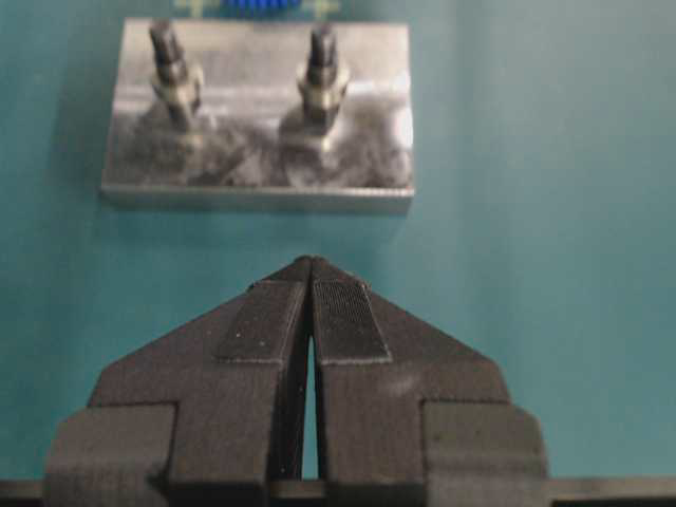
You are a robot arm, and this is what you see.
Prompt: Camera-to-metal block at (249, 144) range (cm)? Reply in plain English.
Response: It's 33.5 centimeters away.

